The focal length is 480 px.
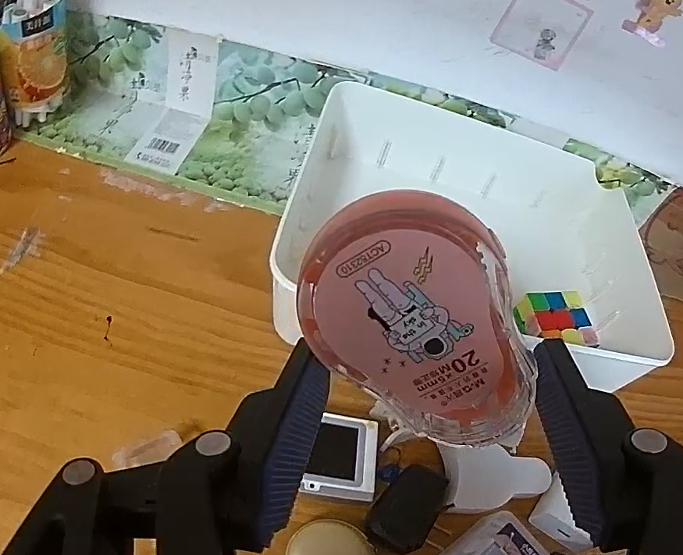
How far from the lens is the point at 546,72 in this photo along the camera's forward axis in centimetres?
38.5

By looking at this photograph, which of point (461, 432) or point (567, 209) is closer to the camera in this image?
point (461, 432)

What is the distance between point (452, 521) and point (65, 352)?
296mm

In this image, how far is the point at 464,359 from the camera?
0.322ft

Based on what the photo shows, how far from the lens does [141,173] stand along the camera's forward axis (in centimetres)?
42.3

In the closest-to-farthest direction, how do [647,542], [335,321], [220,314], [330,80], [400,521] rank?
[647,542]
[335,321]
[400,521]
[220,314]
[330,80]

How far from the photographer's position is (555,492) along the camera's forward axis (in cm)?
29.0

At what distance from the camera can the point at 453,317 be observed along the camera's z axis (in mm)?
94

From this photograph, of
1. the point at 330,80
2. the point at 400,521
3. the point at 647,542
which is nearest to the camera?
the point at 647,542

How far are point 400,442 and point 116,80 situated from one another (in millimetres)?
467

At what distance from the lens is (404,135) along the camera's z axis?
0.460m

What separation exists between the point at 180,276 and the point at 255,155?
6.32 inches

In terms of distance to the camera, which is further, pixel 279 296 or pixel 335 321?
pixel 279 296

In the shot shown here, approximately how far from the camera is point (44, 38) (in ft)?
1.163

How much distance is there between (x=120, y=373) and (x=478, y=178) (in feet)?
1.275

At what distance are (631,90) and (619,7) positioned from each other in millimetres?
92

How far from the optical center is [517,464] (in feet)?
1.008

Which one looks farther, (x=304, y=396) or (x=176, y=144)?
(x=176, y=144)

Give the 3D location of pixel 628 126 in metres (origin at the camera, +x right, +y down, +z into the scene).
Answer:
(0.289, -0.152, 0.406)

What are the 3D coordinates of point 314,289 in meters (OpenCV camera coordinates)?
(-0.006, 0.002, 0.097)

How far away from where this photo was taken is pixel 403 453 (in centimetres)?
31.9

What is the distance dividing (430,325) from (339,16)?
1.231ft

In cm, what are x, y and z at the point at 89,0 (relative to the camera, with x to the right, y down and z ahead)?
(-28.1, -27.4, 39.2)
